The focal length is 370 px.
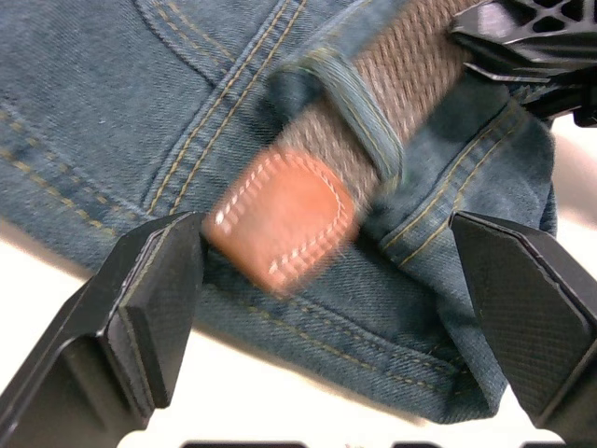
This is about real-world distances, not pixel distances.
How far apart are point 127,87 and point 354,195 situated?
0.07 m

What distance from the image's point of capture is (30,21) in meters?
0.09

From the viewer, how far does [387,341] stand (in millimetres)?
114

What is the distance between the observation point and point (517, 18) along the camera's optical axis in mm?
126

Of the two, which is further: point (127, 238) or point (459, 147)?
point (459, 147)

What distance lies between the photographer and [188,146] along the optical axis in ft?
0.34

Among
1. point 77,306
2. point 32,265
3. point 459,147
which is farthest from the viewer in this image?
point 459,147

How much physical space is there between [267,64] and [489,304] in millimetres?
93

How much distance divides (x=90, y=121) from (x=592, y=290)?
115 millimetres

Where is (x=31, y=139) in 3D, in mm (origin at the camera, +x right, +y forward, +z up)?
(-62, 85, 20)

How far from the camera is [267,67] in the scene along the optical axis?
0.12 metres

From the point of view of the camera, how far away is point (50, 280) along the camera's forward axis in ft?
0.29

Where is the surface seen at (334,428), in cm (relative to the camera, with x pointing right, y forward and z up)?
(1.1, 11.1, -6.2)

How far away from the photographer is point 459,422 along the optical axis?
0.382 ft

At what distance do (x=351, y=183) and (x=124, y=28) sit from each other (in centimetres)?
7.6

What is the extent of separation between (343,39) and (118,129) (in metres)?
0.07

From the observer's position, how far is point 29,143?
85mm

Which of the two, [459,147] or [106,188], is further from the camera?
[459,147]

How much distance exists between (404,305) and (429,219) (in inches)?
1.13

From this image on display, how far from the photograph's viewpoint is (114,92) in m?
0.10

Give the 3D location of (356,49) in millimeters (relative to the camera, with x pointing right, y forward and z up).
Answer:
(17, 107, 51)

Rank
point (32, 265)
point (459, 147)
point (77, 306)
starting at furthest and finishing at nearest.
point (459, 147) → point (32, 265) → point (77, 306)
